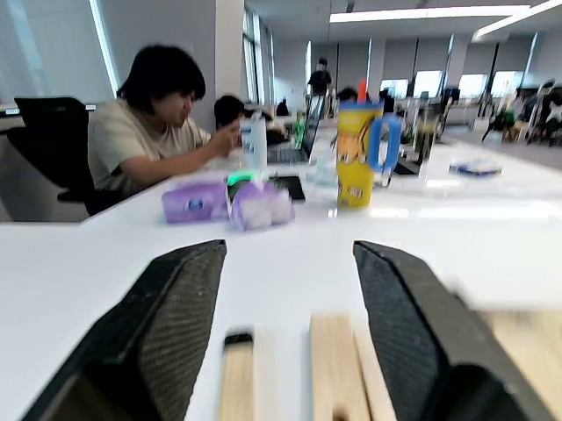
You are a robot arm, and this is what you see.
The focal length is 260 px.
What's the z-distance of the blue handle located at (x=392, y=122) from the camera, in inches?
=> Approx. 17.6 inches
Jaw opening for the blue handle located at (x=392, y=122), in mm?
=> Approx. 50 millimeters
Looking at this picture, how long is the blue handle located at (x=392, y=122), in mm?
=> Approx. 95 millimeters
